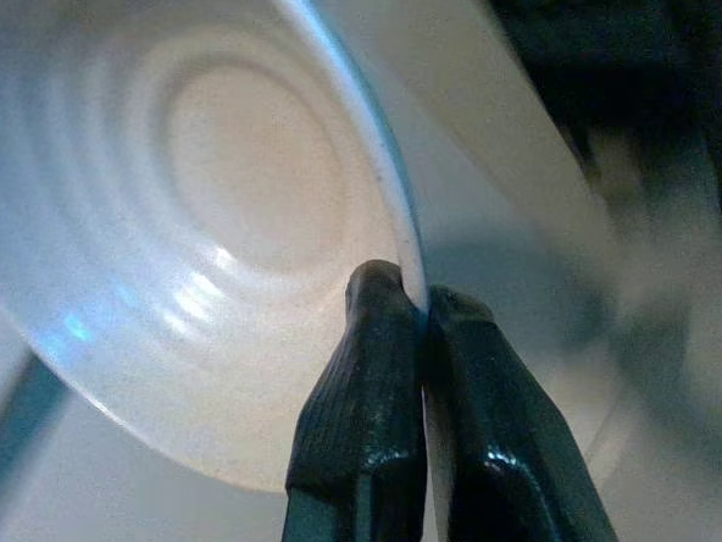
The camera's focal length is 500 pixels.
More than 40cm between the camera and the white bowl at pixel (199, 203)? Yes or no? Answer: No.
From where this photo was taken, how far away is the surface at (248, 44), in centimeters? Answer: From the viewpoint of this photo, the surface at (248, 44) is 11.8cm away.
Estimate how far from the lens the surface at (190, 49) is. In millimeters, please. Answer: The surface at (190, 49) sits 129mm from the camera.
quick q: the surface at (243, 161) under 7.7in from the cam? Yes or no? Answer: Yes.
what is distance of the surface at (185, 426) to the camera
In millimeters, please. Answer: Measured from the camera, the surface at (185, 426) is 162mm away.
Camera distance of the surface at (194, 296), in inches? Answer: The surface at (194, 296) appears at a camera distance of 6.9in.
